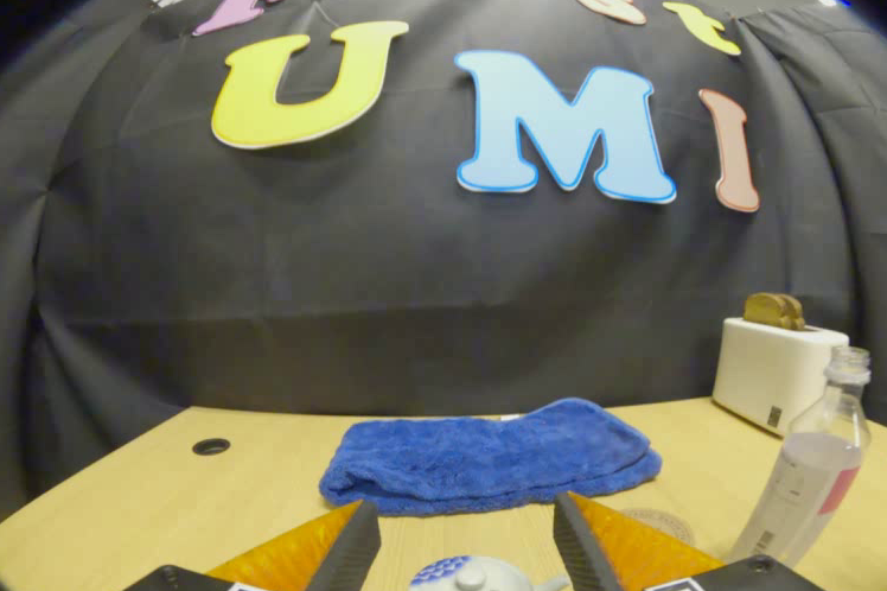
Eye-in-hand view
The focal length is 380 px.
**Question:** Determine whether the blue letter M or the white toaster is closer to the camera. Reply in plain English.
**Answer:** Between the blue letter M and the white toaster, the one more in the foreground is the white toaster.

